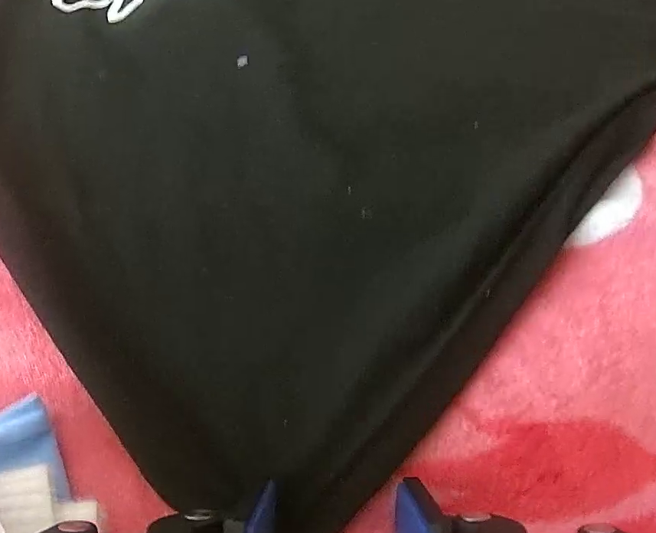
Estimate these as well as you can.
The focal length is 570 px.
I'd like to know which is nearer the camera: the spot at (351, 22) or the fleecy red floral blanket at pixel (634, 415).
the fleecy red floral blanket at pixel (634, 415)
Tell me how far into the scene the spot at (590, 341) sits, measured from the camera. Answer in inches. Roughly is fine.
about 7 in
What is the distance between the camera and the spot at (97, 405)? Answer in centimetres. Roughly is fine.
about 18 cm
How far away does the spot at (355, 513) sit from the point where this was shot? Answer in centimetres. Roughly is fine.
about 16 cm
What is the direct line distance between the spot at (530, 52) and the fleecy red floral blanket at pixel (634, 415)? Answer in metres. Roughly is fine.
about 0.19 m
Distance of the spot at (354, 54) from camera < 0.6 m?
yes
